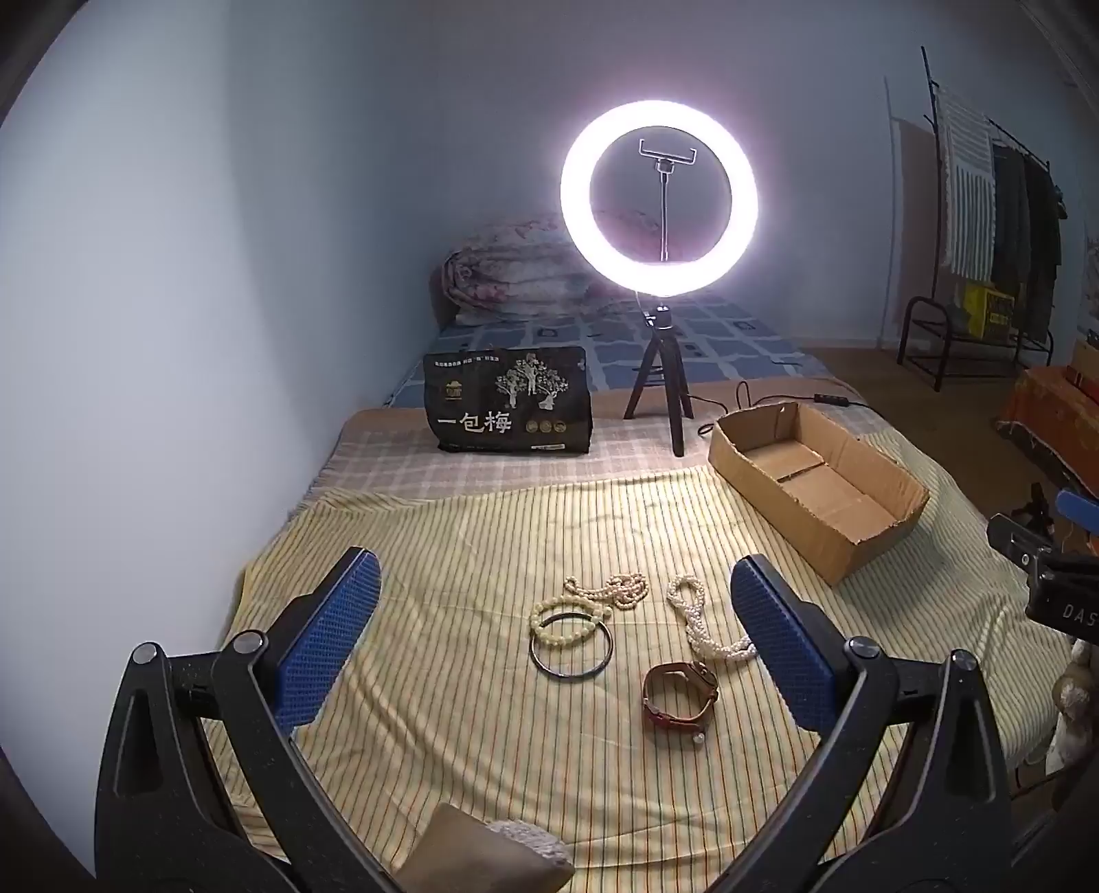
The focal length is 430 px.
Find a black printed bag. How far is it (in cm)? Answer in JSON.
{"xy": [494, 401], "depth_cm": 58.6}
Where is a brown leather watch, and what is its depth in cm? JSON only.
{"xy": [700, 677], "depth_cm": 27.6}
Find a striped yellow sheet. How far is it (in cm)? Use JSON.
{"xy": [440, 711], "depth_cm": 28.0}
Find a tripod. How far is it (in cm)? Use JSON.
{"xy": [670, 373], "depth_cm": 56.9}
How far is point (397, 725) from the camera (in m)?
0.266
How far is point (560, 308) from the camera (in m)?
1.279
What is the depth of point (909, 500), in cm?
36.2
